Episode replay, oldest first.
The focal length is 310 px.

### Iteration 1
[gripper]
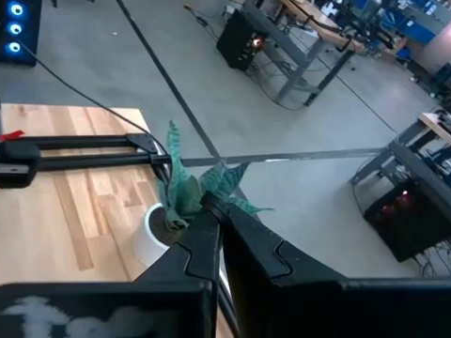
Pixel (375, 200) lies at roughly two hundred ninety-two centimetres from the camera.
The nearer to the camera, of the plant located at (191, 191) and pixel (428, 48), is the plant located at (191, 191).
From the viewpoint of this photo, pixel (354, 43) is three hundred eighteen centimetres away.

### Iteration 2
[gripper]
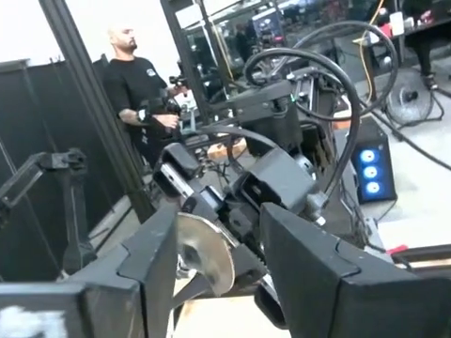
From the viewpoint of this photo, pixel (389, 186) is two hundred sixteen centimetres away.
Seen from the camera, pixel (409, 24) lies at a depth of three hundred sixty centimetres.
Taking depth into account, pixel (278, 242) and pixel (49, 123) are two hundred ninety-two centimetres apart.
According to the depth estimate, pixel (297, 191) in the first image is two hundred forty-seven centimetres from the camera.
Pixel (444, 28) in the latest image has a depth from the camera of three hundred sixty-four centimetres.
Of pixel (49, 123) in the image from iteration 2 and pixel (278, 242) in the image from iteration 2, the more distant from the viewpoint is pixel (49, 123) in the image from iteration 2.
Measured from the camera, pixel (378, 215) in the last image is two hundred thirteen centimetres away.
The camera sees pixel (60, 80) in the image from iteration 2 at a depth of two hundred eighty-five centimetres.
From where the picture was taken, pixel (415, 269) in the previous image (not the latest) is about two hundred fifty-six centimetres away.
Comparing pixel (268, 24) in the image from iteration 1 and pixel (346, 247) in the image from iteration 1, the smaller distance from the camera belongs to pixel (346, 247) in the image from iteration 1.
